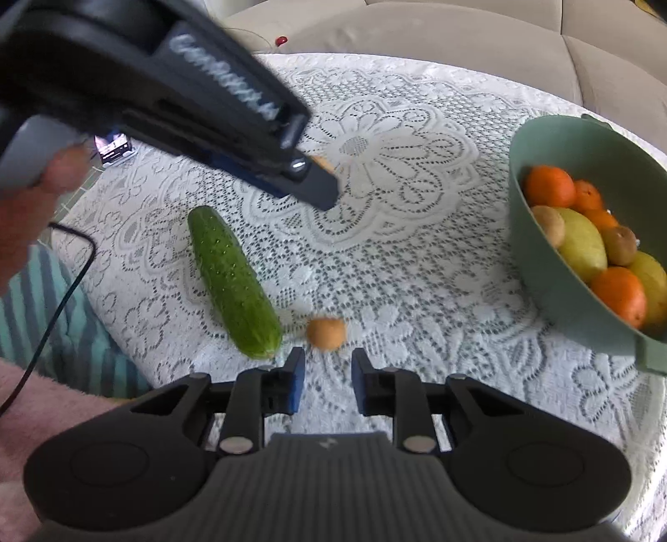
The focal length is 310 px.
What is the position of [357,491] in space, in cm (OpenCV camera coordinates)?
(0.5, 3.5, 4.3)

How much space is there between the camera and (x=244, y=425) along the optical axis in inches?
2.56

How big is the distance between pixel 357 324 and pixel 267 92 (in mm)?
172

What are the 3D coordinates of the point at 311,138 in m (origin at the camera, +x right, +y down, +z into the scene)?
(-0.020, -0.168, 0.341)

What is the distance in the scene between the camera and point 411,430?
63 millimetres

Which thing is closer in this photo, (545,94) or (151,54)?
(151,54)

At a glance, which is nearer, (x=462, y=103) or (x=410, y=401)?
(x=410, y=401)

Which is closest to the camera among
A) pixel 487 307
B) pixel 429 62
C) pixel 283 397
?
pixel 283 397

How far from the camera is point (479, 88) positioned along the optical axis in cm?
35.6

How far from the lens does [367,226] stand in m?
0.259

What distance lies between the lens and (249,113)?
6.7 cm

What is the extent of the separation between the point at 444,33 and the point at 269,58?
1.311 feet

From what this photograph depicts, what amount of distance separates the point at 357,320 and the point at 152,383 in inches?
7.14

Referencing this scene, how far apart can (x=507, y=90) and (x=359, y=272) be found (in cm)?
38.8

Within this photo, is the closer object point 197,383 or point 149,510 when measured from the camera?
point 149,510

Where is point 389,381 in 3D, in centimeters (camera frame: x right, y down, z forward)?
(2.1, 3.4, 10.2)

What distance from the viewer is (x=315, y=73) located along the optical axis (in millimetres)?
451

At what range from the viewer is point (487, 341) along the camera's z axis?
191 mm

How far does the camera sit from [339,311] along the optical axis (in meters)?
0.225

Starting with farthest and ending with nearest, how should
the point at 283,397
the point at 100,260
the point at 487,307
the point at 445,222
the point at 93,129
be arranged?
the point at 100,260, the point at 445,222, the point at 487,307, the point at 283,397, the point at 93,129

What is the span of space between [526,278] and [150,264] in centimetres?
33.8

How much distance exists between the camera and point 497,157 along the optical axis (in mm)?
276

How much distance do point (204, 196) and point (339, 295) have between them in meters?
0.205
